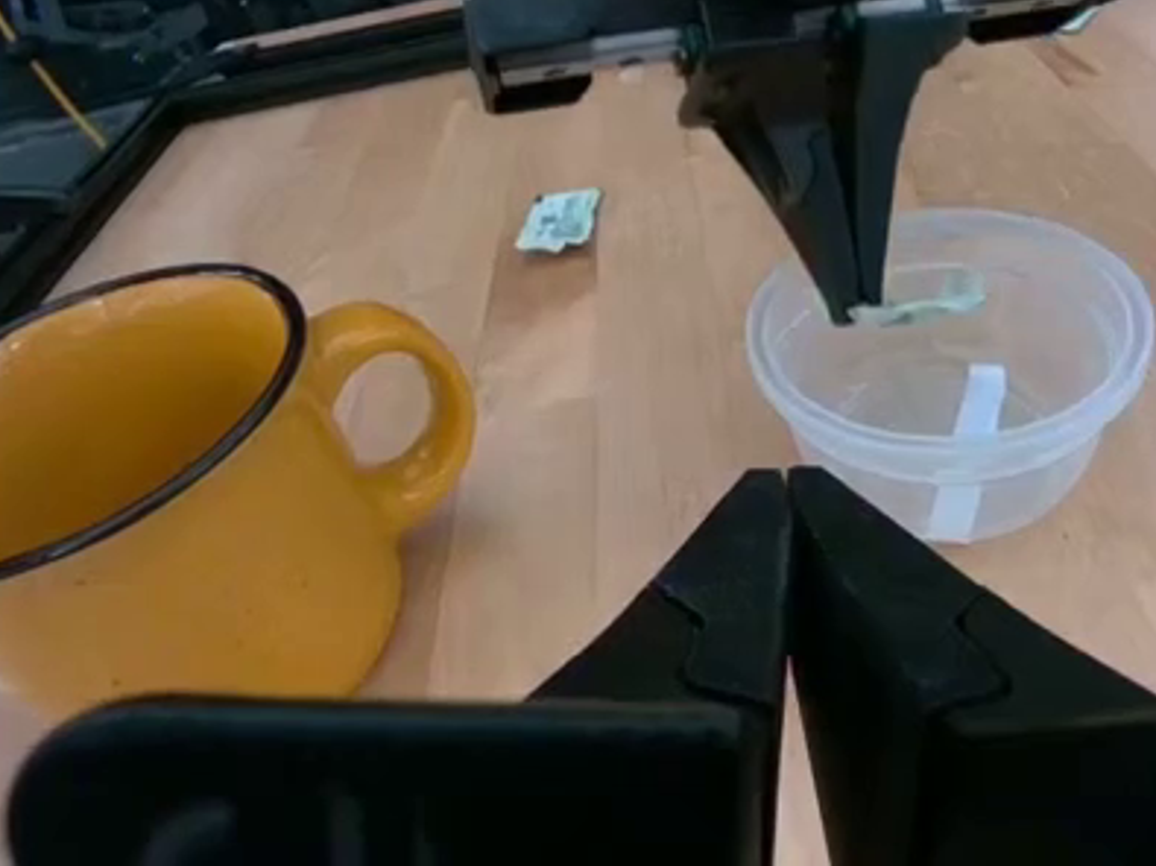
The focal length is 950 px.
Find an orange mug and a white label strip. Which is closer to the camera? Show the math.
Orange mug: at (57, 466), depth ≈ 26.4 cm
White label strip: at (987, 384), depth ≈ 30.8 cm
Comparison: 26.4 < 30.8
Answer: orange mug
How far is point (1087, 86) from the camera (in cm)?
46.7
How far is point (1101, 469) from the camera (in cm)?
27.7
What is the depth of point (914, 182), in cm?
42.2
